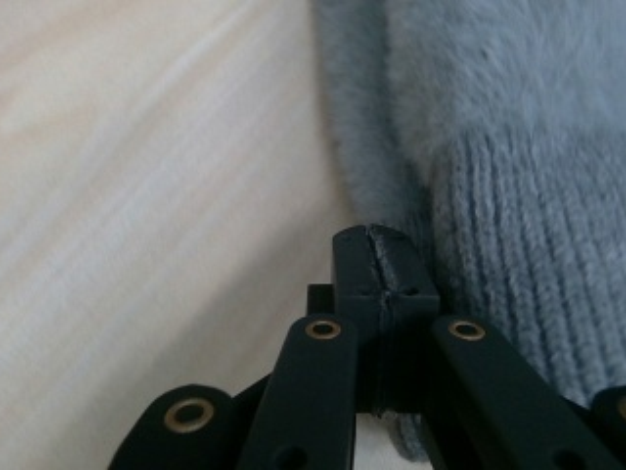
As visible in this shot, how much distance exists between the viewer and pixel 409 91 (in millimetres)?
126

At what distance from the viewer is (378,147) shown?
0.458ft

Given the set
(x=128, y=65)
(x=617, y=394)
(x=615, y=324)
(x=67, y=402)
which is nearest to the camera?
(x=617, y=394)

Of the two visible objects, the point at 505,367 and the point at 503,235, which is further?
the point at 503,235

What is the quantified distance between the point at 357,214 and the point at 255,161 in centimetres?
3.9

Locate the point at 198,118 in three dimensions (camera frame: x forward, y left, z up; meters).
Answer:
(0.147, 0.039, 0.040)

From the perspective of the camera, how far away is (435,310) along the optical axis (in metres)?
0.081

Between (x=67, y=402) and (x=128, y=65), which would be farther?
(x=128, y=65)

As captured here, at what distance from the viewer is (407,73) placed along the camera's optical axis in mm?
128

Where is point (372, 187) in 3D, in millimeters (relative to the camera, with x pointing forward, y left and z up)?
(135, -19, 15)

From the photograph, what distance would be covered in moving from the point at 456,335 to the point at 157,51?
0.139m

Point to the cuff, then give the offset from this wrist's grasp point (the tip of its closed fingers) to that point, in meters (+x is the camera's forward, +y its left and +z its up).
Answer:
[560, 245], offset (-0.029, -0.036, 0.005)

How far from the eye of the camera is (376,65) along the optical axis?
0.506 ft

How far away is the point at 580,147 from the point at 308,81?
9.8 cm

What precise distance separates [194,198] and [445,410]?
0.101 m

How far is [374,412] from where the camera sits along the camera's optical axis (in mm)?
85

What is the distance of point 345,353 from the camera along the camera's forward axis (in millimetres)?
67

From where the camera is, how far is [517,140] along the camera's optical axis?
0.095 metres
